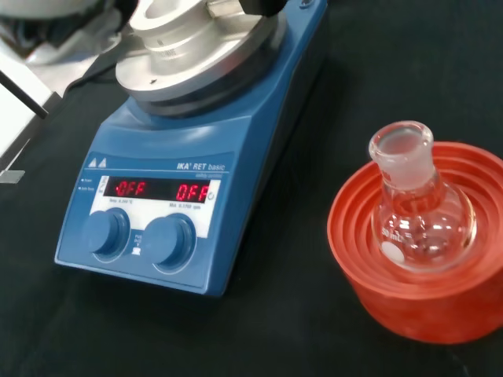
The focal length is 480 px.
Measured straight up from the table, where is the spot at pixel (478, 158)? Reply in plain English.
Measured up from the table, the spot at pixel (478, 158) is at 4.6 cm.
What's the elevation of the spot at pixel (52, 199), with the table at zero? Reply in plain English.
The spot at pixel (52, 199) is 0.0 cm above the table.
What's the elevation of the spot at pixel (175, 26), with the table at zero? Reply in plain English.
Relative to the table, the height of the spot at pixel (175, 26) is 11.3 cm.
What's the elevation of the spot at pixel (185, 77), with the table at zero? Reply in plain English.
The spot at pixel (185, 77) is 9.0 cm above the table.
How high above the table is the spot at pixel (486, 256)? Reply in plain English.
The spot at pixel (486, 256) is 3.7 cm above the table.
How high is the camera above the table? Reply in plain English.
The camera is 24.9 cm above the table.
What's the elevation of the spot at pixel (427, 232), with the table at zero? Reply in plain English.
Measured up from the table, the spot at pixel (427, 232) is at 4.9 cm.
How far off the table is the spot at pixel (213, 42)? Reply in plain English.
The spot at pixel (213, 42) is 9.3 cm above the table.
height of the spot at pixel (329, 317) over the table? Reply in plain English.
Measured up from the table, the spot at pixel (329, 317) is at 0.0 cm.
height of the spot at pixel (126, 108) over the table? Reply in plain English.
Relative to the table, the height of the spot at pixel (126, 108) is 6.1 cm.
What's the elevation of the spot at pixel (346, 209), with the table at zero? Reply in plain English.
The spot at pixel (346, 209) is 4.4 cm above the table.
